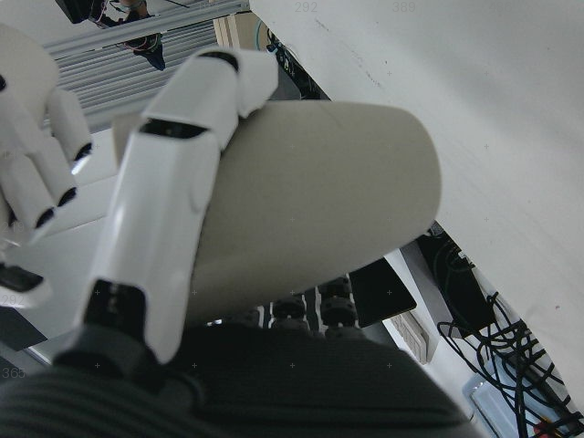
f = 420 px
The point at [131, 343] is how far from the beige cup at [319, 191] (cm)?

6.4

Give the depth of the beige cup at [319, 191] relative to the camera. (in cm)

11.7

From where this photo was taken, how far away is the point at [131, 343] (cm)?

7.3

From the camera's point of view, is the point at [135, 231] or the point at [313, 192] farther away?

point at [313, 192]

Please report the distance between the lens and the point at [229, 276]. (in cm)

10.4

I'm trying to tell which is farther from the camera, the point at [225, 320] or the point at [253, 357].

point at [225, 320]

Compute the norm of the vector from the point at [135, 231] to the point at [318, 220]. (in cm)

5.1

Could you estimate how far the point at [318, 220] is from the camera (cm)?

11.5

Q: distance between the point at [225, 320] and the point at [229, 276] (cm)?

2.3

